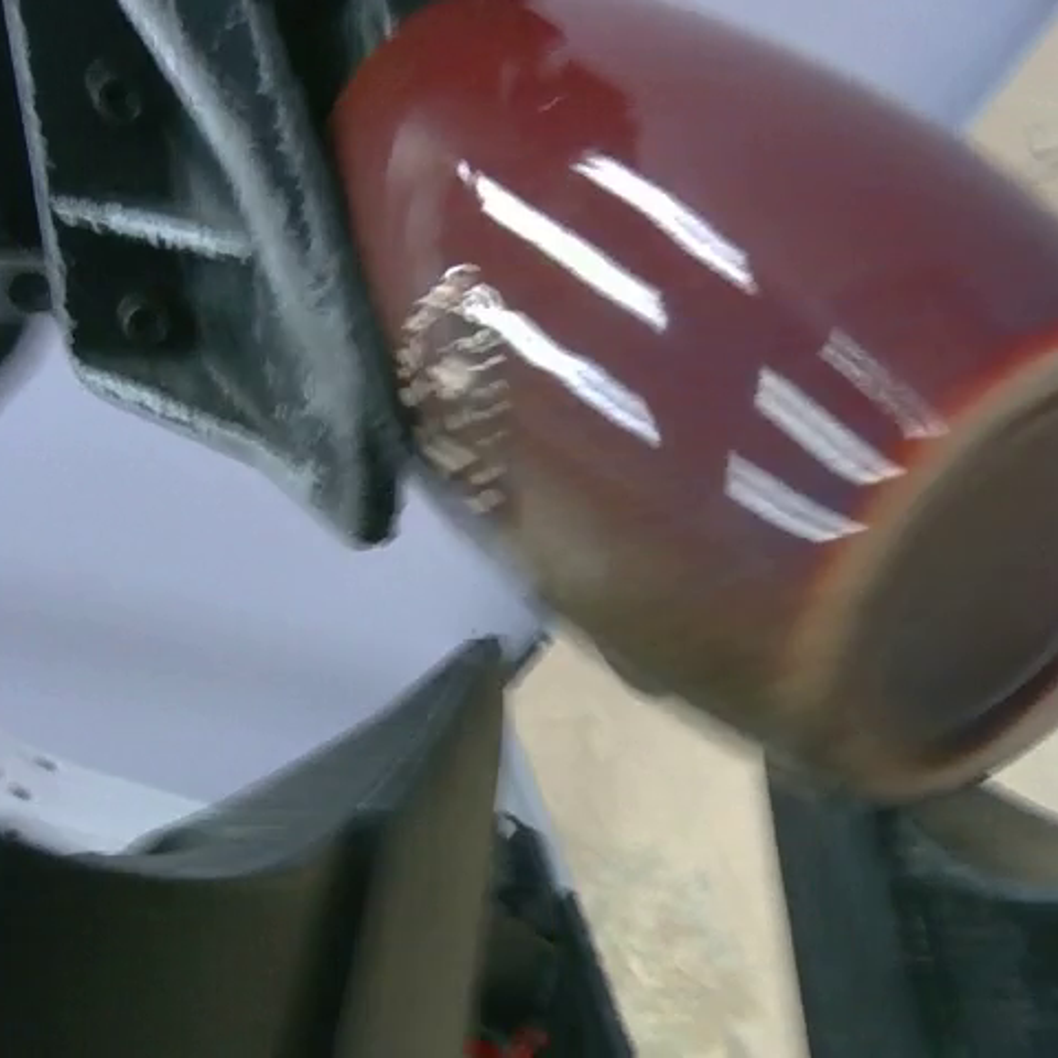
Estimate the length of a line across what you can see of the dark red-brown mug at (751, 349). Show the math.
Physical span: about 5.0 cm
Edge pixels: (553, 606), (926, 123)
Span in the image = sqrt((926 - 553)^2 + (606 - 123)^2) = 610 px
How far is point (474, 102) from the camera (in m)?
0.090
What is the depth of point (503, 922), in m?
0.545
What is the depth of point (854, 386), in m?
0.064
